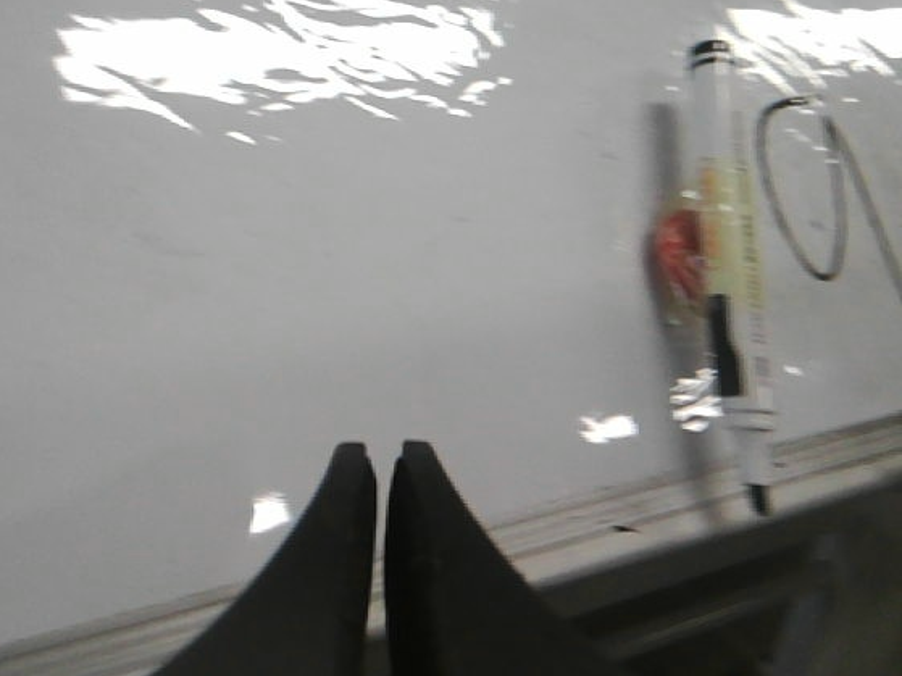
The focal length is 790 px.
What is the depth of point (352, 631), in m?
0.069
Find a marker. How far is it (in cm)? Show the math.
Location: (734, 304)
Endpoints: (711, 40), (753, 508)
Size in pixels = √((753 - 711)² + (508 - 40)²) = 470 px
Real size ≈ 13.6 cm
Distance = focal length · real size / size in pixels = 790 · 13.6 / 470 = 22.9 cm
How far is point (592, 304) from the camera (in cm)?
23.6
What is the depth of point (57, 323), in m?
0.187
